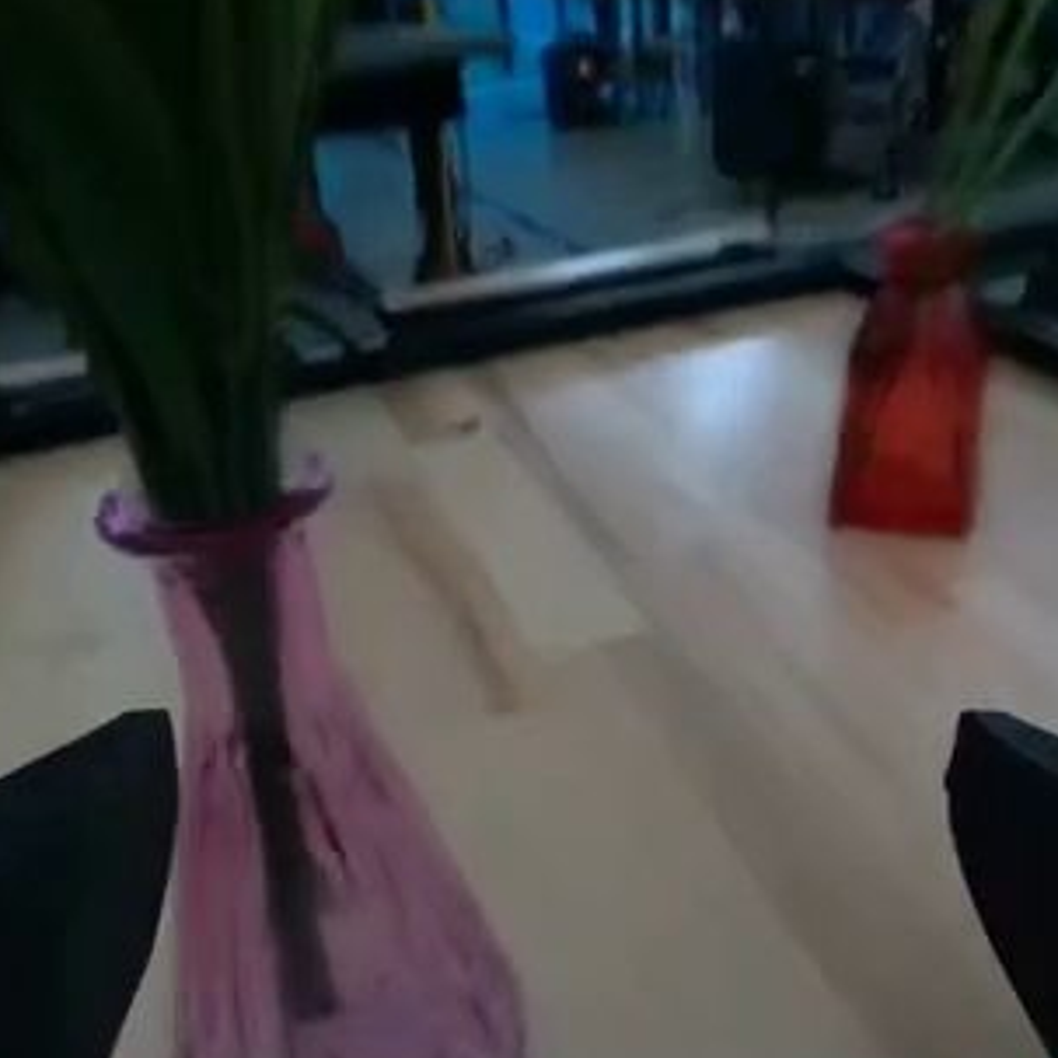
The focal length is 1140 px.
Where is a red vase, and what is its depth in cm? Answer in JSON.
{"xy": [902, 483], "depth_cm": 41.2}
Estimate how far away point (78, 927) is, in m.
0.08
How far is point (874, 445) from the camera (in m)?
0.41
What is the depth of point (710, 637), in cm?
37.5
